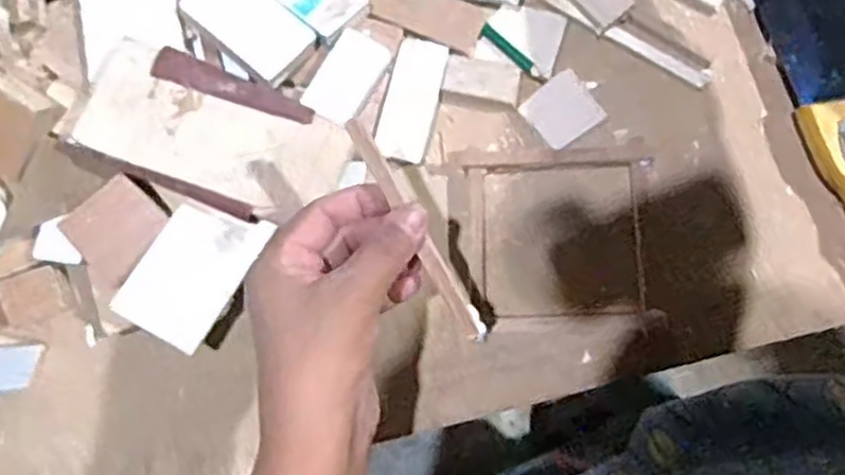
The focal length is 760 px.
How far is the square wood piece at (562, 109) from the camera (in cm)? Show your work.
Endpoints: (537, 133), (589, 88)
Actual span ~ 4.5 cm
Apparent span = sqrt((589 - 537)**2 + (133 - 88)**2) = 69 px
Depth = focal length * actual span / apparent span = 760 * 4.5 / 69 = 49.6 cm
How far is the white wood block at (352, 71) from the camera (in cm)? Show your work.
Endpoints: (373, 37), (321, 117)
Actual span ~ 6.0 cm
Apparent span = sqrt((373 - 321)**2 + (117 - 37)**2) = 95 px
Depth = focal length * actual span / apparent span = 760 * 6.0 / 95 = 48.0 cm
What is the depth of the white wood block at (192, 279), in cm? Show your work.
Endpoints: (267, 221), (175, 349)
Actual span ~ 9.4 cm
Apparent span = sqrt((267 - 175)**2 + (349 - 221)**2) = 158 px
Depth = focal length * actual span / apparent span = 760 * 9.4 / 158 = 45.2 cm
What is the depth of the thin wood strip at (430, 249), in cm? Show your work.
Endpoints: (353, 120), (481, 339)
Actual span ~ 12.5 cm
Apparent span = sqrt((481 - 353)**2 + (339 - 120)**2) = 254 px
Depth = focal length * actual span / apparent span = 760 * 12.5 / 254 = 37.4 cm
